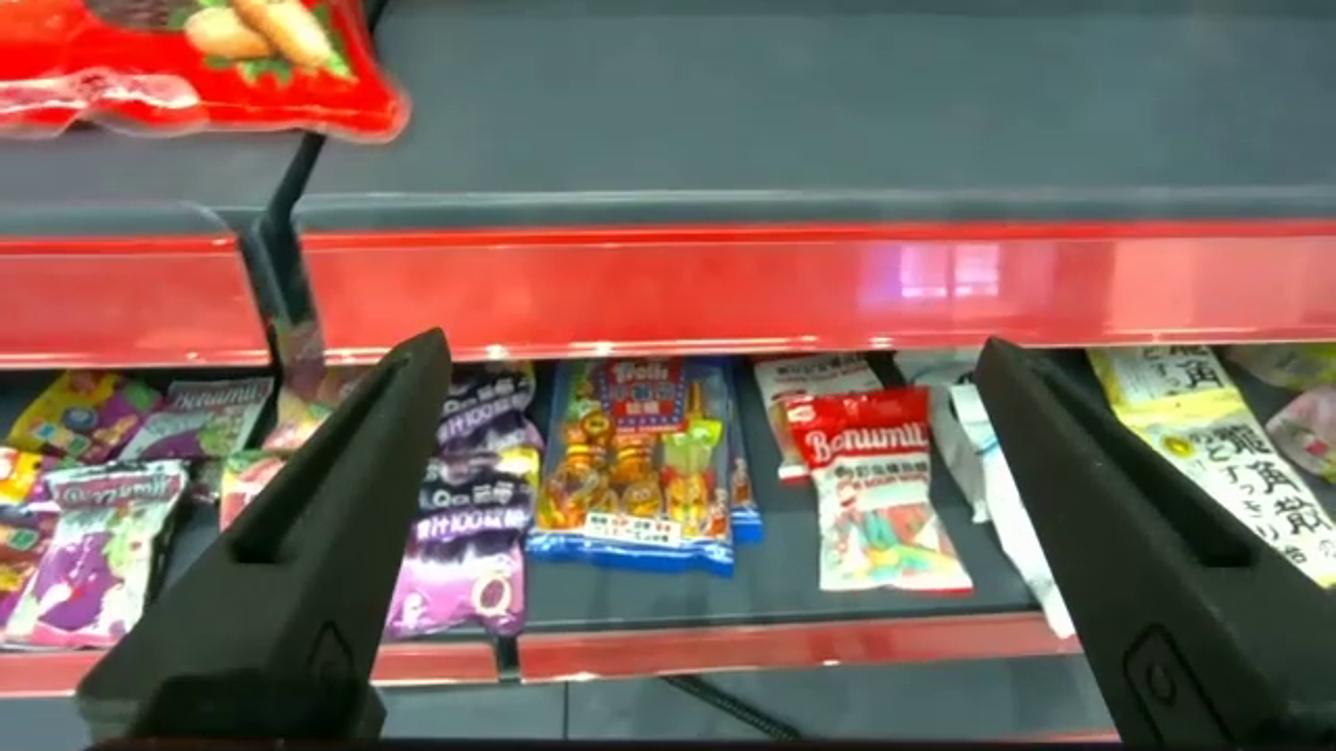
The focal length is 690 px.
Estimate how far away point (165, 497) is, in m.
0.542
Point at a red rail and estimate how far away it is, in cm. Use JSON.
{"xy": [669, 282], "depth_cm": 20.4}
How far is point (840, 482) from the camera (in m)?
0.561
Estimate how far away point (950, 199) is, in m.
0.204
